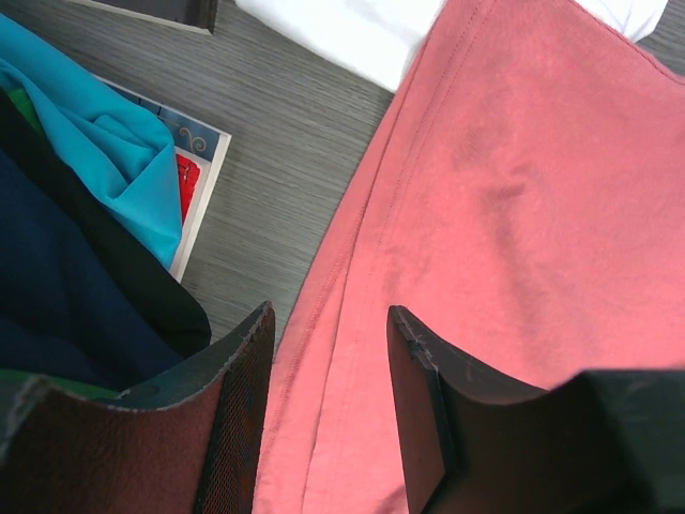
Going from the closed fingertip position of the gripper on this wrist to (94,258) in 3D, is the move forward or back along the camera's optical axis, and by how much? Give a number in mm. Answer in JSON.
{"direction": "forward", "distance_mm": 42}

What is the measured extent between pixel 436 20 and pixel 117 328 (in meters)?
0.213

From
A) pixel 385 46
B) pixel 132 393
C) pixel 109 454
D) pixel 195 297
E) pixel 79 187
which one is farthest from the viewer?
pixel 195 297

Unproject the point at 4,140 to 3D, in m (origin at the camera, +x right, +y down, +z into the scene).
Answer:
(-0.139, -0.049, 0.170)

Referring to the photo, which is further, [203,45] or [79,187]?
[203,45]

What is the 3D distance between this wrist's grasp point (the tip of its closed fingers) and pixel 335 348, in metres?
0.149

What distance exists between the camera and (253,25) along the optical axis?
0.238 metres

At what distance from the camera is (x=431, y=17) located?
20.2 cm

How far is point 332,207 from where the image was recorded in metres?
0.267

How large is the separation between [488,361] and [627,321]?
0.097 meters

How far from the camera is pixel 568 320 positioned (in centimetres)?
28.4

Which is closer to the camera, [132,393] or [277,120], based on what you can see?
[132,393]

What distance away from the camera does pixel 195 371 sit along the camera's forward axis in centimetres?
8.8

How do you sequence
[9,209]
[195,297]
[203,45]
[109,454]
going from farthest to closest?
[195,297] > [203,45] > [9,209] > [109,454]

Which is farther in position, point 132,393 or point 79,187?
point 79,187

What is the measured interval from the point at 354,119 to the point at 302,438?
23.0 cm

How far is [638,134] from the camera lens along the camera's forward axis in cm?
25.0

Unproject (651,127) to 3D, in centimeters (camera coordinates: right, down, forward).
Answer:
(18.4, -7.8, 24.8)

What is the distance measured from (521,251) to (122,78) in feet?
0.880

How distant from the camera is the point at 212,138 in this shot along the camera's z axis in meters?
0.233

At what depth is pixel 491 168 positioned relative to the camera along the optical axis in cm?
25.8

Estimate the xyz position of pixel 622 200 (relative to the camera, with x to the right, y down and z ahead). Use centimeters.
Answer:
(17.5, -3.7, 26.2)

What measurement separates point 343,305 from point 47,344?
0.166 metres

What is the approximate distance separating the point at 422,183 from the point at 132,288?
0.573ft

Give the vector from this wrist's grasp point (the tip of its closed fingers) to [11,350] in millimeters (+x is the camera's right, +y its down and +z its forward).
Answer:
(-119, 15, 4)

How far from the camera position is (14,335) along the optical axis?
15.7 cm

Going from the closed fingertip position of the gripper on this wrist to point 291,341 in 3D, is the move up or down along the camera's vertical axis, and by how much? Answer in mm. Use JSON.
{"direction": "down", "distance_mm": 38}
